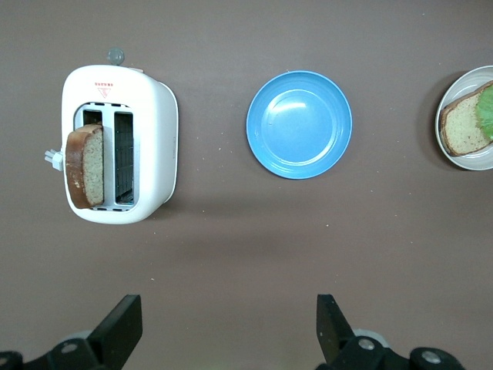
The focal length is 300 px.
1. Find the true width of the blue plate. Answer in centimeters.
19.7
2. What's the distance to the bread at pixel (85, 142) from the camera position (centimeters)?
35.8
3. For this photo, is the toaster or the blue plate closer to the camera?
toaster
